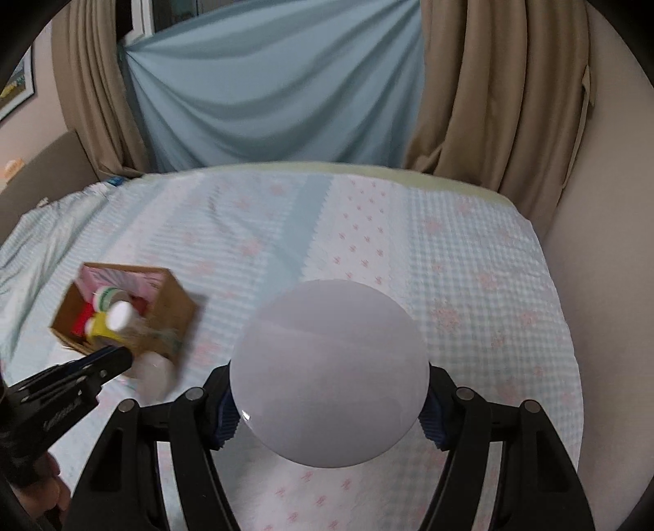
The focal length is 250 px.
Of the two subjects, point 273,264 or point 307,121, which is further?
point 307,121

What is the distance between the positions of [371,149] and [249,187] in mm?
444

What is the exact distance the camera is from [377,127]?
2.279 ft

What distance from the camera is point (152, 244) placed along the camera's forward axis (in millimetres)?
489

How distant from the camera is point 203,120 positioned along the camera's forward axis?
0.79 meters

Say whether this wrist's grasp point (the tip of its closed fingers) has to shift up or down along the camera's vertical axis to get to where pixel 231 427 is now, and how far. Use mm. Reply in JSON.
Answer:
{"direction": "down", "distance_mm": 20}

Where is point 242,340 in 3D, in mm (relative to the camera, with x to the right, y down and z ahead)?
(-31, 23, 86)

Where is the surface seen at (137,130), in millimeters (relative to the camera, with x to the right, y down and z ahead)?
(-928, -726, 791)

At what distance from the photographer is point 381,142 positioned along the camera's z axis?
0.73 metres

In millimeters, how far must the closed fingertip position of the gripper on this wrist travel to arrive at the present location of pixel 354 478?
214

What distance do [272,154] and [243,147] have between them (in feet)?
0.44

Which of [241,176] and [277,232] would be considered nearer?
[277,232]

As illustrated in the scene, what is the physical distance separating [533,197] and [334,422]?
782 mm

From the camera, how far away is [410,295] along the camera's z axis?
0.36 meters

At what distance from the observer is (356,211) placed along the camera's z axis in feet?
1.60

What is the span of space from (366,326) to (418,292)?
0.997ft

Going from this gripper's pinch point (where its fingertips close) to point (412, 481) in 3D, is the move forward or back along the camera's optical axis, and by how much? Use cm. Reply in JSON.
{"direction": "forward", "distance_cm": 7.6}

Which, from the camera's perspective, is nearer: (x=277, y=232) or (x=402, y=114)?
(x=277, y=232)

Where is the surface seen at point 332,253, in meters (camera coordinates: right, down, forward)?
(0.011, -0.042, 0.427)

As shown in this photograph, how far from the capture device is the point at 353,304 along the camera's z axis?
9.3 cm

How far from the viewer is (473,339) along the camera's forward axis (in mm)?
307

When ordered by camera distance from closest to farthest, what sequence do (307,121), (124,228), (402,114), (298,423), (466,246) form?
(298,423) → (466,246) → (124,228) → (402,114) → (307,121)

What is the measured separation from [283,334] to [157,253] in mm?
533

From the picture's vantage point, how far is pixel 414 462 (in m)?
0.22

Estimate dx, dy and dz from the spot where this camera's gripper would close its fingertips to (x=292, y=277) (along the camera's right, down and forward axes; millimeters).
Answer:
(-56, -37, 272)

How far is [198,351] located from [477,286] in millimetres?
453

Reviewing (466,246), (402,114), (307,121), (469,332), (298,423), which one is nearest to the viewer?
(298,423)
